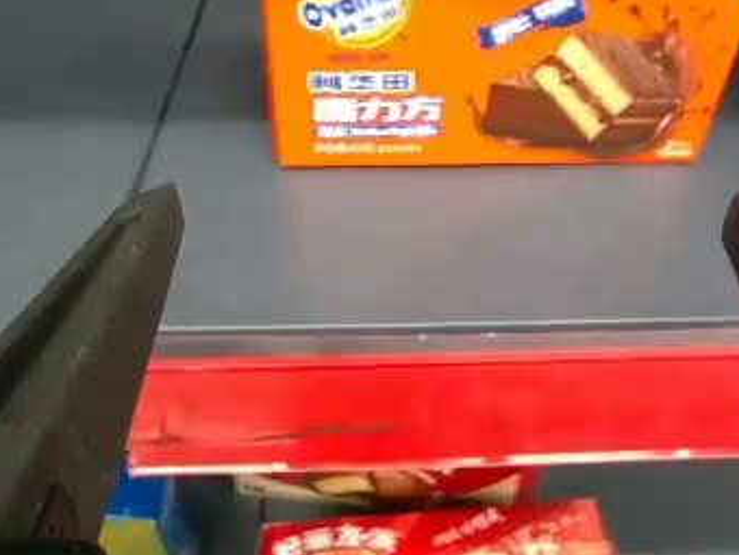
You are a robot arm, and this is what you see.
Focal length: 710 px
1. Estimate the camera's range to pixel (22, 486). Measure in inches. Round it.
3 in
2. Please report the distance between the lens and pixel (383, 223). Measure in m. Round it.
0.27 m
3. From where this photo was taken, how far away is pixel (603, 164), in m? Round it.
0.29 m
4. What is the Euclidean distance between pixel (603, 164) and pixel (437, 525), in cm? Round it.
31 cm
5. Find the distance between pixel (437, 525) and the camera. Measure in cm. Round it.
51 cm
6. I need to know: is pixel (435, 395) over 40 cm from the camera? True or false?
false
